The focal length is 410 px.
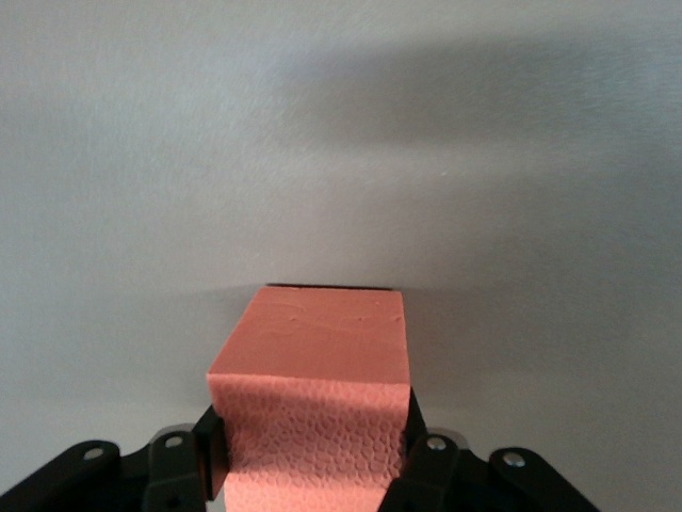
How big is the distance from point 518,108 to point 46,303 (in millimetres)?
226

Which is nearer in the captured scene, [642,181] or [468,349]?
[642,181]

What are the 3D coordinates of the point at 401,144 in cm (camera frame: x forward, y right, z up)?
(15.7, 2.2, 4.4)

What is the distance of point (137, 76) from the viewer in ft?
0.52

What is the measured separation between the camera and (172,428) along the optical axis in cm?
21.5

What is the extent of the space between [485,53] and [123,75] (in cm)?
13.6

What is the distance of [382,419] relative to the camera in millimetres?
127

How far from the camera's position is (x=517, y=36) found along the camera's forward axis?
0.14 m

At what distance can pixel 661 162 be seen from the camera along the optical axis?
0.496 feet

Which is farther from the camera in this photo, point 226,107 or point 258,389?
point 226,107

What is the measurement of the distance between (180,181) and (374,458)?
0.424 feet

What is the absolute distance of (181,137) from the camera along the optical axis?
16.4 cm

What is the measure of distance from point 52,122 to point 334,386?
0.15 meters

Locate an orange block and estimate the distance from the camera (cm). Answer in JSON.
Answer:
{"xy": [314, 412], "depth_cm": 12.9}

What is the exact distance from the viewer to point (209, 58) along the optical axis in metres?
0.15

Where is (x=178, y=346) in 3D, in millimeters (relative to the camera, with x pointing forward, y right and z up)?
(199, -80, -41)

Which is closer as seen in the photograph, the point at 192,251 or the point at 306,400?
the point at 306,400

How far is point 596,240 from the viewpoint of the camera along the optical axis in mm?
163
